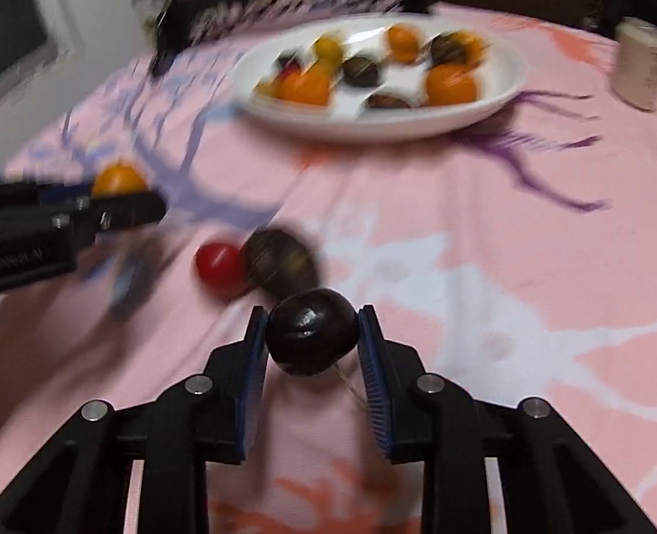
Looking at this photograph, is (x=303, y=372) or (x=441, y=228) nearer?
(x=303, y=372)

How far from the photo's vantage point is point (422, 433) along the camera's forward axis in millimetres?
68

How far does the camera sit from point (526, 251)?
0.548ft

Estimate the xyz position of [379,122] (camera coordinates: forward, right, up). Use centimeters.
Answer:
(19.0, 2.9, 8.1)

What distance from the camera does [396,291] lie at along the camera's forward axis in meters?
0.165

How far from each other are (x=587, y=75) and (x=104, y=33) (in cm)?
143.5

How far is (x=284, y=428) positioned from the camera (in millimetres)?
133

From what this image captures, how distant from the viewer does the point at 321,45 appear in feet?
0.911

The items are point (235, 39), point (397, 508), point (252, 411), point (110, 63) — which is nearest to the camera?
point (252, 411)

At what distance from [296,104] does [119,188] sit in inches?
5.31

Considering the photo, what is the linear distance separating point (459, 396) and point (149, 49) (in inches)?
61.70

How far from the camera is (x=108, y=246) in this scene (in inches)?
8.02

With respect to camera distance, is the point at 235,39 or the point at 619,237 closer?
the point at 619,237

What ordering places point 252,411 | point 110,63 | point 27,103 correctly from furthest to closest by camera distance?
point 110,63 > point 27,103 > point 252,411

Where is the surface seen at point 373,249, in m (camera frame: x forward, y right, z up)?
(0.180, 0.023, 0.009)

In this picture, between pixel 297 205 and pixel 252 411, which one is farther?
pixel 297 205

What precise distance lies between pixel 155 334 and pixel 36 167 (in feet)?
1.060

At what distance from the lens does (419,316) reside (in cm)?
15.6

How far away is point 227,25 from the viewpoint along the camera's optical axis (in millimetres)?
407

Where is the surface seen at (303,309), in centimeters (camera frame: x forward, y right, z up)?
(11.2, -0.8, -1.3)

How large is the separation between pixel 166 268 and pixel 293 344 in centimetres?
11.4

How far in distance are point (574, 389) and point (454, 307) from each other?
70 millimetres

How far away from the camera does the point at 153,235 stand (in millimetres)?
205
